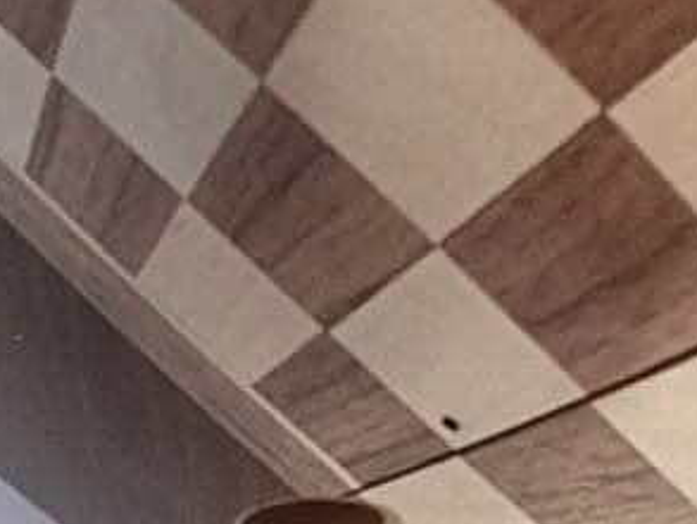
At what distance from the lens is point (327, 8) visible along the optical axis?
85 mm

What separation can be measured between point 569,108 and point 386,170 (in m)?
0.026

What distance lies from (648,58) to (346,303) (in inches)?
2.36

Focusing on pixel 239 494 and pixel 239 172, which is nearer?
pixel 239 172

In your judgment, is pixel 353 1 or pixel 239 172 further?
pixel 239 172

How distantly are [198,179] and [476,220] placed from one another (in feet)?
0.145

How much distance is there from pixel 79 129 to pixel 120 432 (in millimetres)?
180

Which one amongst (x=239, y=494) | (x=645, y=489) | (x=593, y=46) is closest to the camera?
(x=593, y=46)

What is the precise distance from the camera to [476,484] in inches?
5.07

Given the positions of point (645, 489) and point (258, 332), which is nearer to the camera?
point (645, 489)

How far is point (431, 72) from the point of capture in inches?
3.28

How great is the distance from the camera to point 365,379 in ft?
0.415

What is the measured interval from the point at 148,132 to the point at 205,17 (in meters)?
0.026

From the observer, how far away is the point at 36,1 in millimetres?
109

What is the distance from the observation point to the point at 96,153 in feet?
0.414

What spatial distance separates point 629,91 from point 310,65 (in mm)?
37

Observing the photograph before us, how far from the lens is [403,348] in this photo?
0.381ft

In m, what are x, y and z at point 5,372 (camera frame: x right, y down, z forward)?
(-0.143, 0.046, 0.313)

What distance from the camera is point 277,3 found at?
0.289ft

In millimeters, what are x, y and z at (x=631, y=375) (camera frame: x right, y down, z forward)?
(36, 14, 96)

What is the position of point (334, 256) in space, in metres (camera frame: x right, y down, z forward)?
(-0.002, -0.001, 0.111)

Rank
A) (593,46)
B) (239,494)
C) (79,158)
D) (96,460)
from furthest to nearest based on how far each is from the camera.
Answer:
(96,460), (239,494), (79,158), (593,46)

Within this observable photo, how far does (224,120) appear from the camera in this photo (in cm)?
10.5
